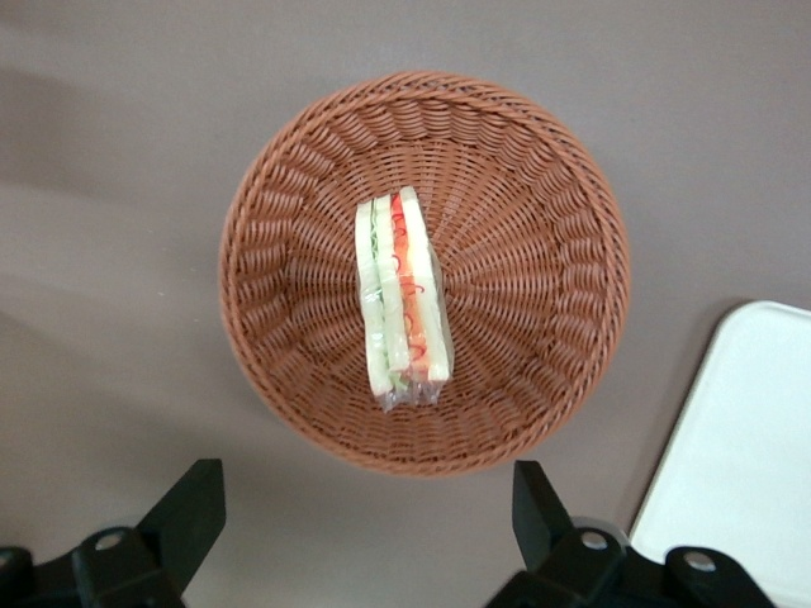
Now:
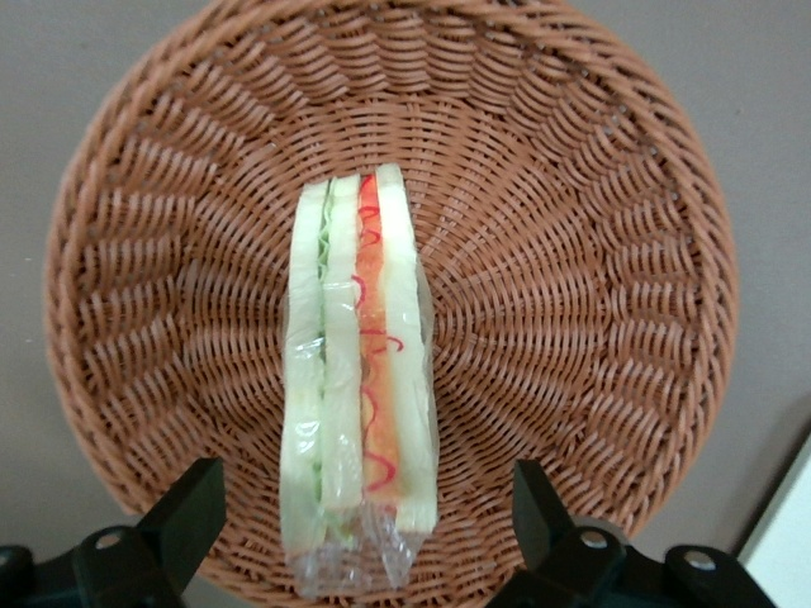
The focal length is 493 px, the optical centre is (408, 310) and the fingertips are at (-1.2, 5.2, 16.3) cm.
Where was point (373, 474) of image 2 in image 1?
[414, 353]
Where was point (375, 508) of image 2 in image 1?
[417, 370]
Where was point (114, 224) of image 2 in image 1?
[252, 241]
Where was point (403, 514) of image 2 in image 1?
[432, 372]
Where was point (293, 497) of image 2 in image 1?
[375, 368]
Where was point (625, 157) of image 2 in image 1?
[549, 165]
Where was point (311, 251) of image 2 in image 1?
[367, 244]
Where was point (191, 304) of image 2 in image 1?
[295, 285]
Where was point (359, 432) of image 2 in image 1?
[405, 334]
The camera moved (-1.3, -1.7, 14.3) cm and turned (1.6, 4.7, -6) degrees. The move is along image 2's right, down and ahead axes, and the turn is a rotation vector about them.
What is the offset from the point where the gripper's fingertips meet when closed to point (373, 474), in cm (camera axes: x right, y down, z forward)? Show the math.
In image 1: (414, 353)
Lens distortion: small
Without the rotation = (414, 353) rotated by (-1.6, -4.7, 6) degrees = (368, 365)
Shift in y = 365 − 474 = -109 px
Pixels from centre = 365 − 310 = 55 px
Depth = (focal length × move down − pixels from centre × move ahead) / shift = (493 × (-1.7) − 55 × 14.3) / (-109) = (-838.1 − 786.5) / (-109) = -1624.6 / (-109) = 14.9 cm
Right of the camera = (x − centre x) × depth / focal length = (373 − 408) × 14.9 / 493 = -1.1 cm
Down from the camera = (y − centre y) × depth / focal length = (474 − 310) × 14.9 / 493 = 5.0 cm
From the fingertips = (right, down, depth) − fingertips = (-1.1, 5.0, 14.9) − (-1.2, 5.2, 16.3) = (0.1, -0.2, -1.4) cm
Between the fingers? yes
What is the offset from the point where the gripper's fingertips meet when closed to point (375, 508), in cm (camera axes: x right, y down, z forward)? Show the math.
In image 1: (417, 370)
Lens distortion: small
Without the rotation = (417, 370) rotated by (-1.6, -4.7, 6) degrees = (369, 383)
Shift in y = 383 − 508 = -125 px
Pixels from centre = 383 − 310 = 73 px
Depth = (focal length × move down − pixels from centre × move ahead) / shift = (493 × (-1.7) − 73 × 14.3) / (-125) = (-838.1 − 1043.9) / (-125) = -1882 / (-125) = 15.1 cm
Right of the camera = (x − centre x) × depth / focal length = (375 − 408) × 15.1 / 493 = -1.0 cm
Down from the camera = (y − centre y) × depth / focal length = (508 − 310) × 15.1 / 493 = 6.1 cm
From the fingertips = (right, down, depth) − fingertips = (-1.0, 6.1, 15.1) − (-1.2, 5.2, 16.3) = (0.2, 0.9, -1.2) cm
Between the fingers? yes
